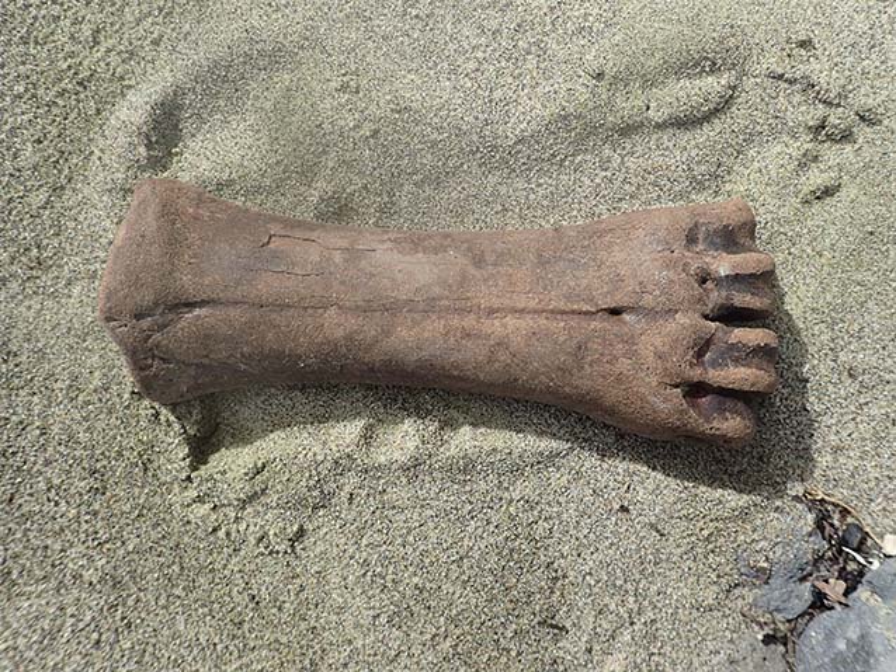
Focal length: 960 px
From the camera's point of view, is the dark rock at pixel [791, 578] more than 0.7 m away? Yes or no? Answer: No
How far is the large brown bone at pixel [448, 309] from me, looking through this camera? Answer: Approximately 0.290 m
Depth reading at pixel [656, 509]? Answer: Approximately 0.309 m
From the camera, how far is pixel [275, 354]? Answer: Approximately 0.292 m
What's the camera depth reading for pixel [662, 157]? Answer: Approximately 0.321 m
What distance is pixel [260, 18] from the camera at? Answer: Approximately 0.322 m
